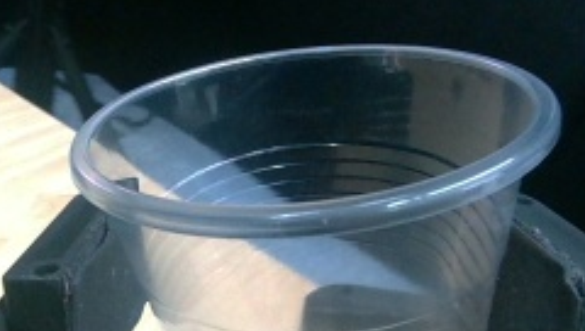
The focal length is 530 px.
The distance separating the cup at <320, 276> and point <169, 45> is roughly 1325mm.
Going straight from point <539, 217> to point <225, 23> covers 1187mm.
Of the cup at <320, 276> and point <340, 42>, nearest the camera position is the cup at <320, 276>.
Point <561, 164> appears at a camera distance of 963mm.
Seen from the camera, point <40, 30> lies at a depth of 1305mm.
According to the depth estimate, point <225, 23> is 1215mm from the camera.
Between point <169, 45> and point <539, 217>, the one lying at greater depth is point <169, 45>.
